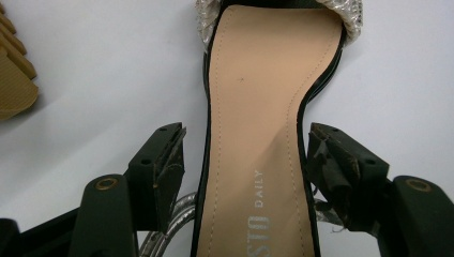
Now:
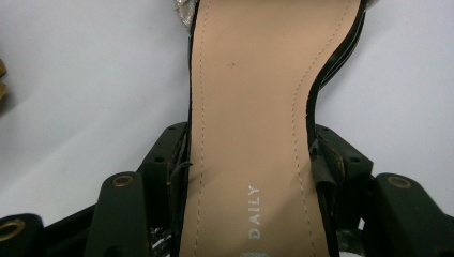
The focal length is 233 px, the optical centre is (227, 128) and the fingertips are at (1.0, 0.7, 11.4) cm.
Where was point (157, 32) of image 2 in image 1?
[176, 46]
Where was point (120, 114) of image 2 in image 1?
[142, 116]
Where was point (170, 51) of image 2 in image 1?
[187, 63]
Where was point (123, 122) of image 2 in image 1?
[145, 124]
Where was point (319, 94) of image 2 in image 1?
[306, 107]
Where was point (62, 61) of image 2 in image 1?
[89, 67]
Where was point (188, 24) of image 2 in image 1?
[207, 42]
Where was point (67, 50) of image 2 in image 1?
[94, 58]
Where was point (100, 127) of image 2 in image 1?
[123, 128]
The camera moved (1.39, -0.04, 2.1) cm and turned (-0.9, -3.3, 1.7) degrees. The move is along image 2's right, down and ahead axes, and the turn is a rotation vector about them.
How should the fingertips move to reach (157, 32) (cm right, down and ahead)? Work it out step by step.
In image 1: (176, 46)
Lens distortion: small
With the camera's turn undone = (176, 46) rotated by (0.9, 3.3, -1.7) degrees = (187, 44)
Disparity in x = 187 - 157 = 30 px
Pixels from centre = 187 - 227 = -40 px
Depth = (focal length * move right - pixels from centre * move ahead) / disparity = (233 * 1.39 - (-40) * 2.1) / 30 = (323.87 - (-84)) / 30 = 407.87 / 30 = 13.6 cm
Right of the camera = (x - centre x) * depth / focal length = (157 - 227) * 13.6 / 233 = -4.1 cm
Down from the camera = (y - centre y) * depth / focal length = (32 - 128) * 13.6 / 233 = -5.6 cm
From the fingertips = (right, down, depth) - fingertips = (-4.1, -5.6, 13.6) - (1.0, 0.7, 11.4) = (-5.1, -6.3, 2.2) cm
Between the fingers? no
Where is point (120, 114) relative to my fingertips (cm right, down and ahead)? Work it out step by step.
In image 1: (142, 116)
Lens distortion: small
With the camera's turn undone = (142, 116) rotated by (0.9, 3.3, -1.7) degrees = (156, 115)
Disparity in x = 156 - 120 = 36 px
Pixels from centre = 156 - 227 = -71 px
Depth = (focal length * move right - pixels from centre * move ahead) / disparity = (233 * 1.39 - (-71) * 2.1) / 36 = (323.87 - (-149.1)) / 36 = 472.97 / 36 = 13.1 cm
Right of the camera = (x - centre x) * depth / focal length = (120 - 227) * 13.1 / 233 = -6.0 cm
Down from the camera = (y - centre y) * depth / focal length = (114 - 128) * 13.1 / 233 = -0.8 cm
From the fingertips = (right, down, depth) - fingertips = (-6.0, -0.8, 13.1) - (1.0, 0.7, 11.4) = (-7.0, -1.5, 1.7) cm
Between the fingers? no
